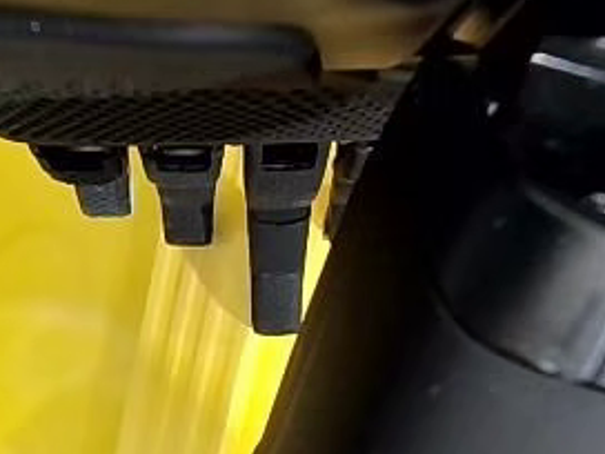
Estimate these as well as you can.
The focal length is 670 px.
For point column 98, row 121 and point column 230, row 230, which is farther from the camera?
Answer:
point column 230, row 230
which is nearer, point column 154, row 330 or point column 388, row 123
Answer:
point column 388, row 123
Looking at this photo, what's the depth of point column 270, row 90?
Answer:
~7.4 centimeters
